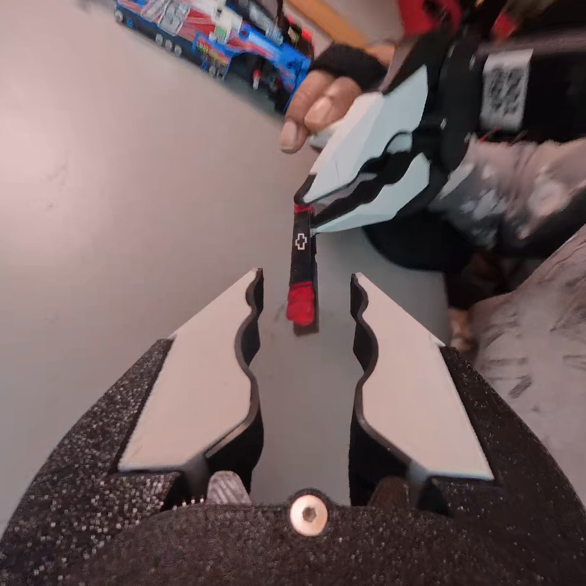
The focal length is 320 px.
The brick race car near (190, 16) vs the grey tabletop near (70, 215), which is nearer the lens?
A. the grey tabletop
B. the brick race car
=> A.
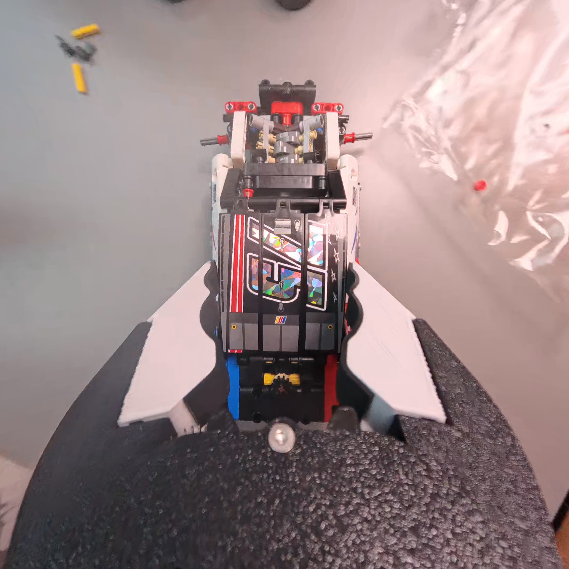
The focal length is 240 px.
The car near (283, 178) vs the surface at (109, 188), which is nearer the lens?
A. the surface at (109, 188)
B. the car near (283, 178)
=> B.
